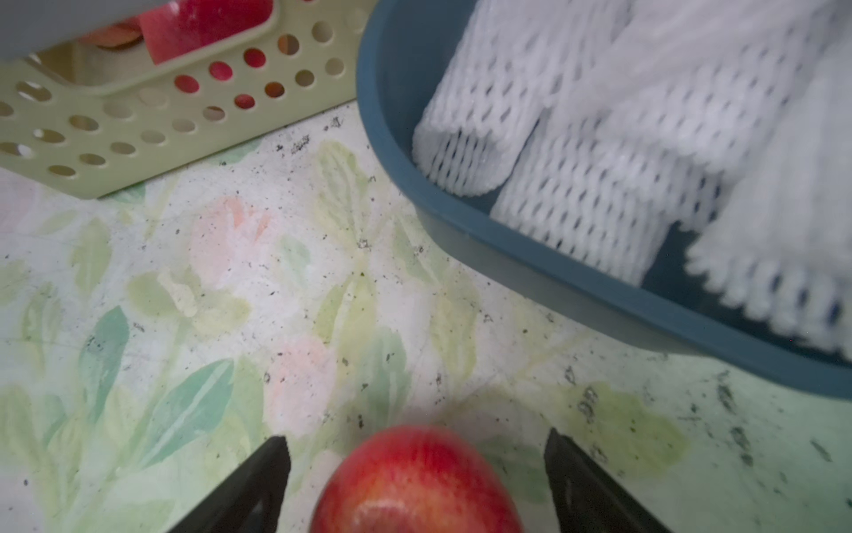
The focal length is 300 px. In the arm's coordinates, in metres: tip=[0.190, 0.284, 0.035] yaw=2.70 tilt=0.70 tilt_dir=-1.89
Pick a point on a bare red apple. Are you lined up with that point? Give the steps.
Bare red apple: pixel (415, 484)
Going straight down, the gripper lands at: (420, 448)
Error right in the picture ≈ 0.001 m
Error up in the picture ≈ -0.004 m
Picture right, in the arm's axes = (cos(yaw), sin(yaw)) = (cos(2.70), sin(2.70)) = (-0.904, 0.427)
Picture up, in the arm's axes = (-sin(yaw), cos(yaw)) = (-0.427, -0.904)
Move = error right * picture right + error up * picture up = 0.001 * (-0.904, 0.427) + (-0.004) * (-0.427, -0.904) = (0.001, 0.004) m
Goal = tip + move = (0.190, 0.284) + (0.001, 0.004) = (0.191, 0.288) m
Length of the move = sqrt(0.001^2 + 0.004^2) = 0.004 m
Lined up (within 0.02 m)? 0.004 < 0.02, so yes
